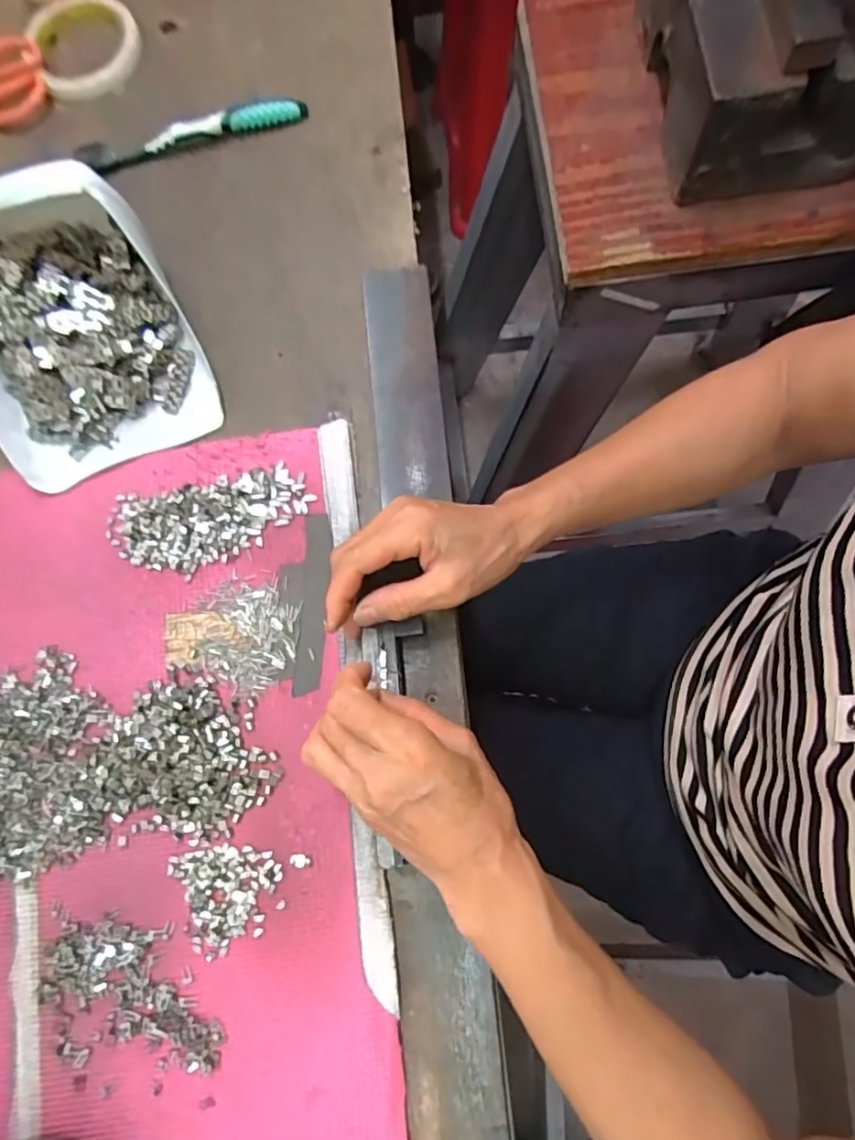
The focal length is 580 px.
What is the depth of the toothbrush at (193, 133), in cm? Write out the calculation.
Edges: (84, 164), (305, 104)
Real span across the line of sight ~ 18.2 cm
Apparent span = sqrt((305 - 84)**2 + (164 - 104)**2) = 229 px
Depth = focal length * real span / apparent span = 580 * 18.2 / 229 = 46.1 cm
